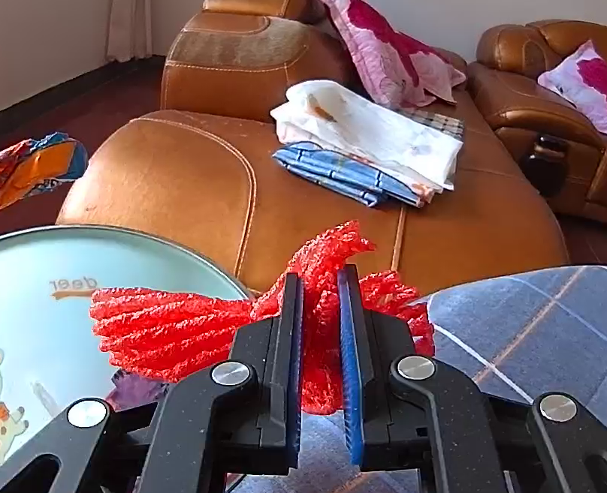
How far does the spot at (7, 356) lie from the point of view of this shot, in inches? 11.4
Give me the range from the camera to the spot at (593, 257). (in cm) 155.0
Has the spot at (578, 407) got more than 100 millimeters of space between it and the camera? no
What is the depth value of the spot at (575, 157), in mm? 1577
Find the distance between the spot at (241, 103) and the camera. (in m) 1.094
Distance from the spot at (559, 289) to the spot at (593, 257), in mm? 1558
